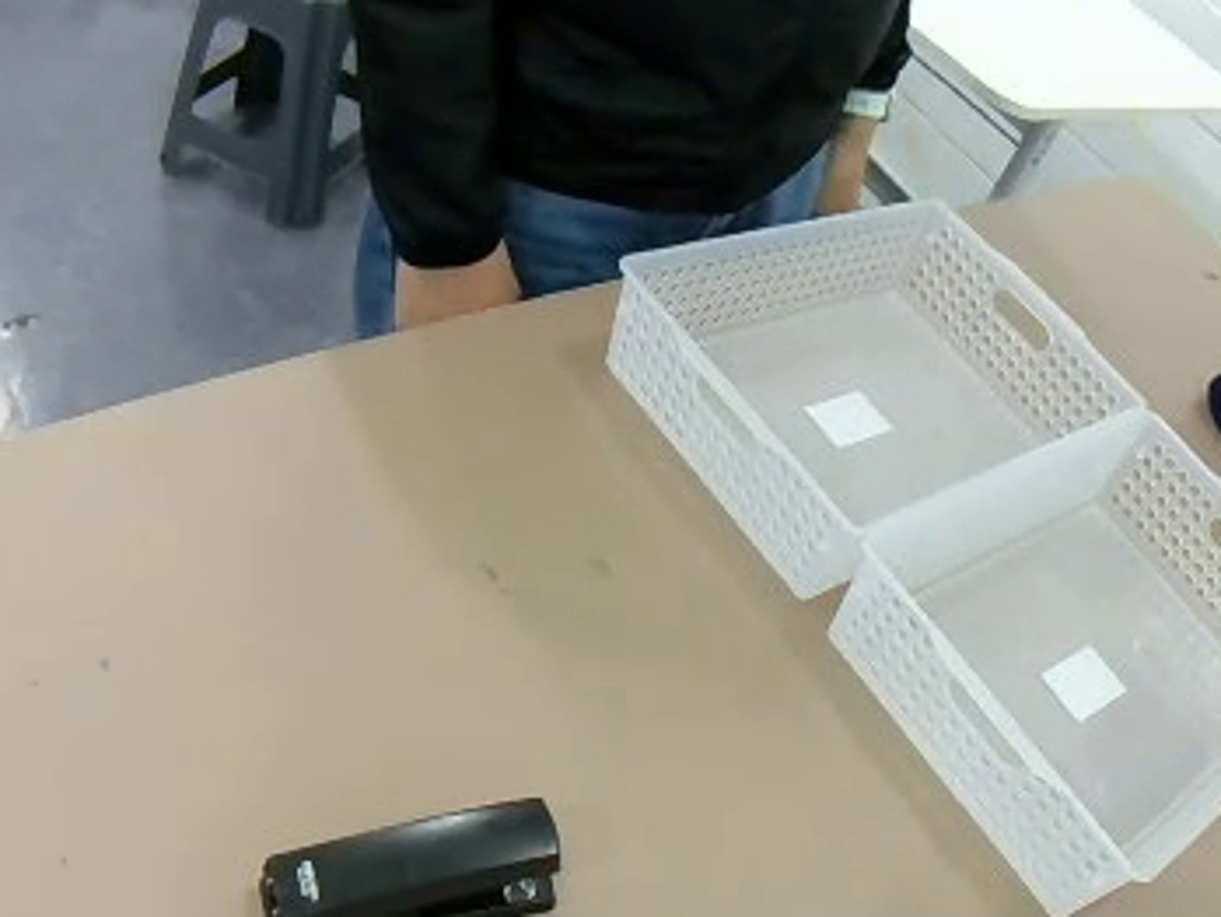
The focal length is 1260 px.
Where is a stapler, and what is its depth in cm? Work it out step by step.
Position in the image: (411, 869)
Endpoints: (260, 902), (560, 852)
Size in the image = √((560 - 260)² + (902 - 852)²) = 304 px
Real size ≈ 11.7 cm
Depth = focal length · real size / size in the image = 1260 · 11.7 / 304 = 48.5 cm
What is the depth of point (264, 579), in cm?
56.3
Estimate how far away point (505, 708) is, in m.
0.571
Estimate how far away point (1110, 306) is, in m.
0.985
